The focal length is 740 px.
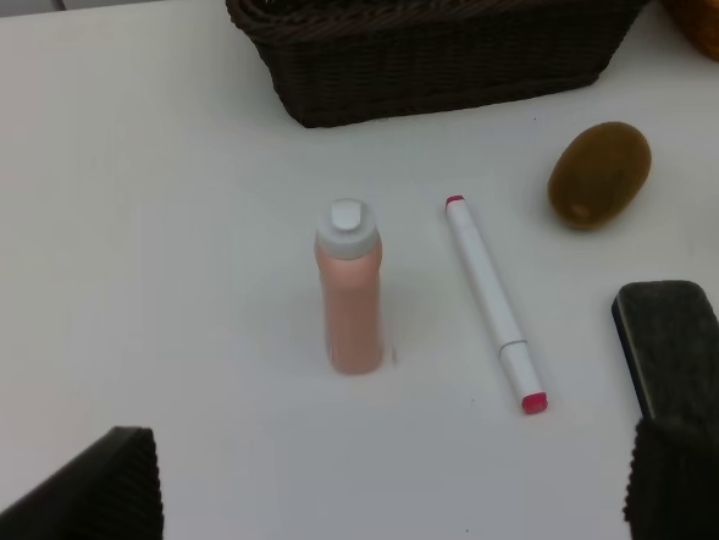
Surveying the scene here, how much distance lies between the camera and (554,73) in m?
0.552

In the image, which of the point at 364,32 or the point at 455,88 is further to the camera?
the point at 455,88

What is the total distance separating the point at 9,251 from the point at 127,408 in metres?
0.149

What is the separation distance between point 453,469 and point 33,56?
18.47 inches

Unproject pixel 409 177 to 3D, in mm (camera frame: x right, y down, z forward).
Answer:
(36, -66, 525)

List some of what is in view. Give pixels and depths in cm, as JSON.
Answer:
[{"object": "pink bottle", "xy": [349, 291], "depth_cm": 36.7}]

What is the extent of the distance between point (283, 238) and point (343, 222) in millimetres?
154

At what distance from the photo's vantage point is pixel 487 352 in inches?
17.36

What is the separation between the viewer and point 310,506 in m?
0.389

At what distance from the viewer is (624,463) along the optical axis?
0.399 metres

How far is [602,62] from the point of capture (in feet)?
1.827

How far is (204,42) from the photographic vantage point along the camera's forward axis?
61.6 centimetres

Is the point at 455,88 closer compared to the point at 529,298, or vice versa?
the point at 529,298

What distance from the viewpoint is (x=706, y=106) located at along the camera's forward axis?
0.563m

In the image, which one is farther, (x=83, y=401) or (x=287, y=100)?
(x=287, y=100)

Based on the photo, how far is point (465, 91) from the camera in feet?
1.799

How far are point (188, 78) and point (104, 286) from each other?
20.0 cm

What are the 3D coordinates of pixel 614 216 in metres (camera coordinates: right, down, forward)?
(0.163, -0.034, 0.471)
